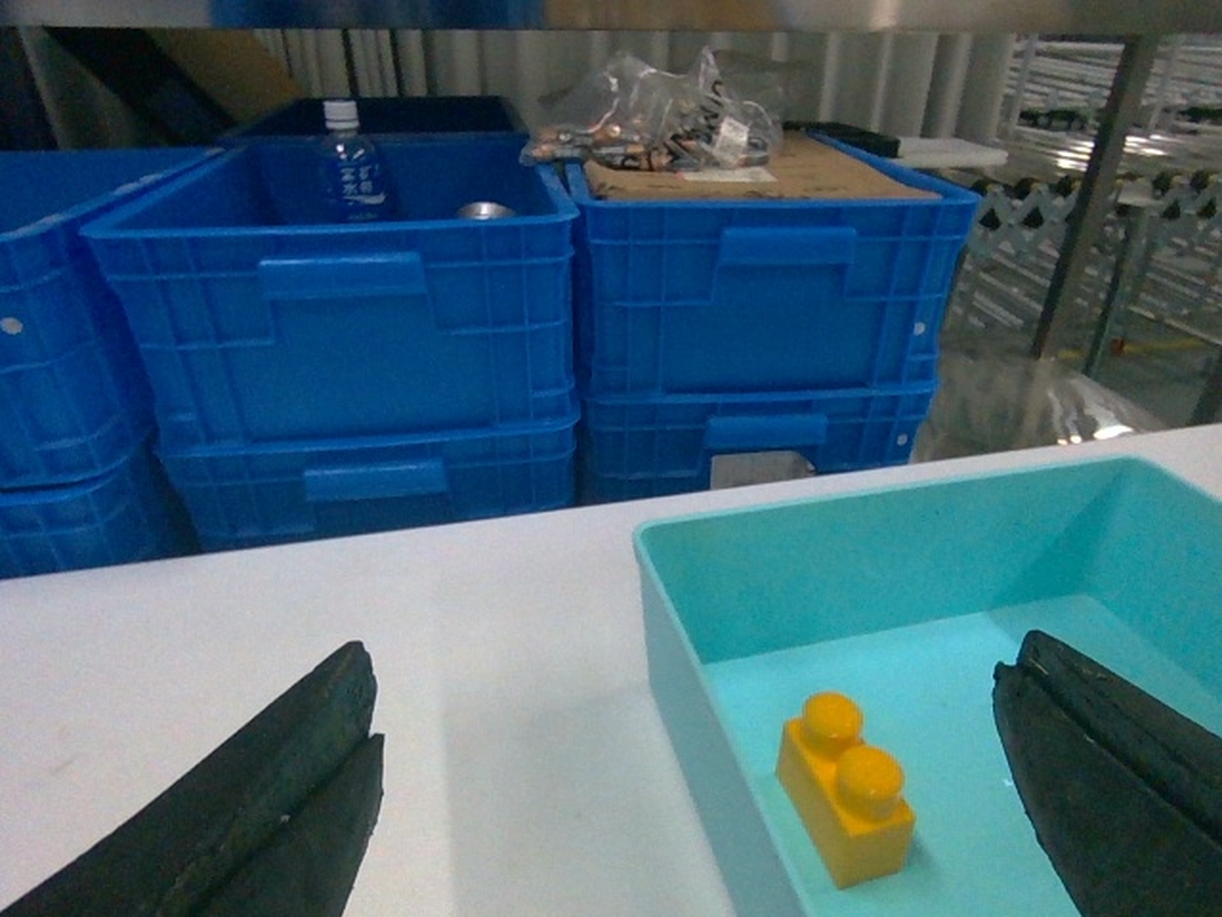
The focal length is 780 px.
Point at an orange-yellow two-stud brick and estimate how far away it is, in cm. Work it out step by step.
Pixel: (842, 782)
Edges: (804, 706), (892, 872)
Size in the image = √((892 − 804)² + (872 − 706)²) = 188 px
Actual size ≈ 7.5 cm
Depth = focal length × actual size / size in the image = 780 × 7.5 / 188 = 31.1 cm
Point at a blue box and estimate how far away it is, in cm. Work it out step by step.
Pixel: (287, 325)
Edges: (124, 303), (569, 273)
Size in the image = √((569 − 124)² + (303 − 273)²) = 446 px
Actual size ≈ 29.4 cm
Depth = focal length × actual size / size in the image = 780 × 29.4 / 446 = 51.4 cm
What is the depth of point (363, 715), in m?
0.10
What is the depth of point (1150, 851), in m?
0.07
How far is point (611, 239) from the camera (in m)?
0.58
